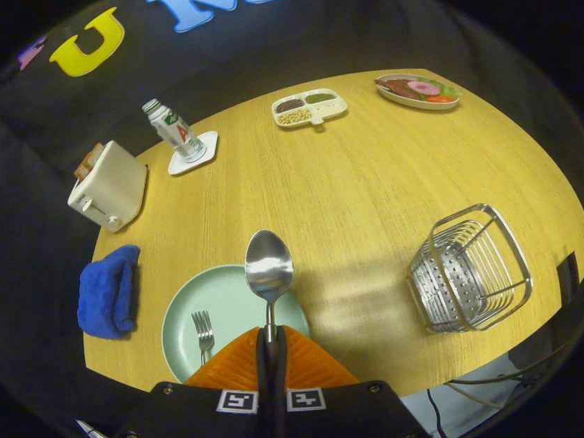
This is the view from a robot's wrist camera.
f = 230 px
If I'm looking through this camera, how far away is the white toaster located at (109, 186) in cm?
The range from the camera to the white toaster located at (109, 186) is 36.3 centimeters.
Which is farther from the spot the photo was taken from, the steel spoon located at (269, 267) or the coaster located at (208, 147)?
Measured from the camera, the farther of the steel spoon located at (269, 267) and the coaster located at (208, 147) is the coaster.
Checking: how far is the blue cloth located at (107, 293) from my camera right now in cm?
The blue cloth located at (107, 293) appears at a camera distance of 25.9 centimeters.
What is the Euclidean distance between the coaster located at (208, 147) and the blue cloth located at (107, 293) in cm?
The coaster located at (208, 147) and the blue cloth located at (107, 293) sit about 42.8 centimeters from each other.
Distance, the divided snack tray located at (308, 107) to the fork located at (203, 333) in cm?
In the real scene, the divided snack tray located at (308, 107) and the fork located at (203, 333) are separated by 53.2 centimeters, point to point.
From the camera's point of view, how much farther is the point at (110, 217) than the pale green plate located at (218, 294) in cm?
Along the depth axis, the point at (110, 217) lies beyond the pale green plate located at (218, 294) by 12.5 centimeters.
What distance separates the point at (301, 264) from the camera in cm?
From the viewpoint of this photo, the point at (301, 264) is 26.9 centimeters away.
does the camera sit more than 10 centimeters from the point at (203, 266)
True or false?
true
